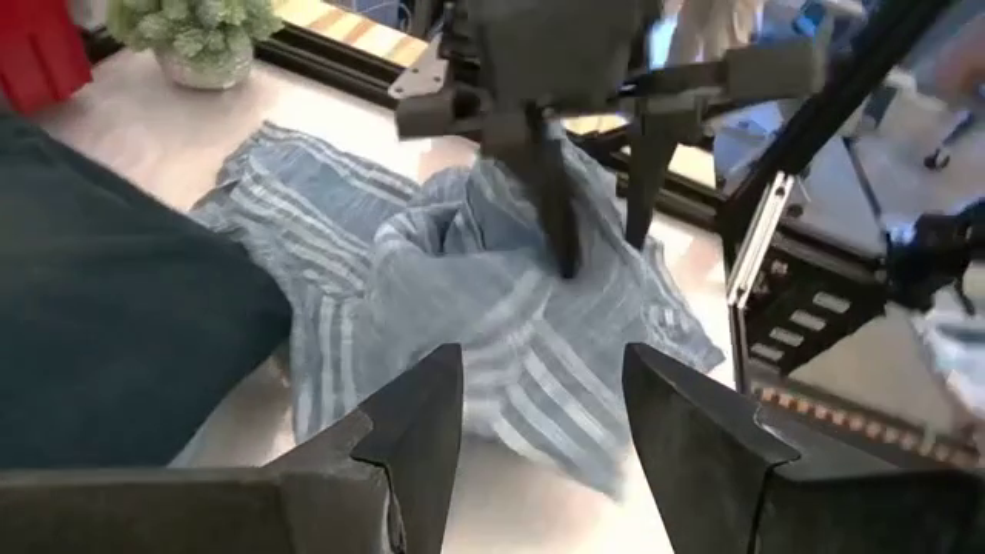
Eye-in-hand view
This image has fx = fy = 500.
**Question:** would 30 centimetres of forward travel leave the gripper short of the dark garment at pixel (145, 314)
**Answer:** nope

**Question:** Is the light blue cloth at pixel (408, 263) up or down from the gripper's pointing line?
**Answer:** down

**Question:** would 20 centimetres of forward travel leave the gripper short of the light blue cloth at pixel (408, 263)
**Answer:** nope

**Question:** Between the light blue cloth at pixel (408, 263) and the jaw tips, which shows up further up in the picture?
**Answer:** the light blue cloth at pixel (408, 263)

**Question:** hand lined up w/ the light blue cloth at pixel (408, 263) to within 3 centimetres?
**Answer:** nope

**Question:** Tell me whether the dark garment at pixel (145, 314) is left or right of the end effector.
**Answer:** left

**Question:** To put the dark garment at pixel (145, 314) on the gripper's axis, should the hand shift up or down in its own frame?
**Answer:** down

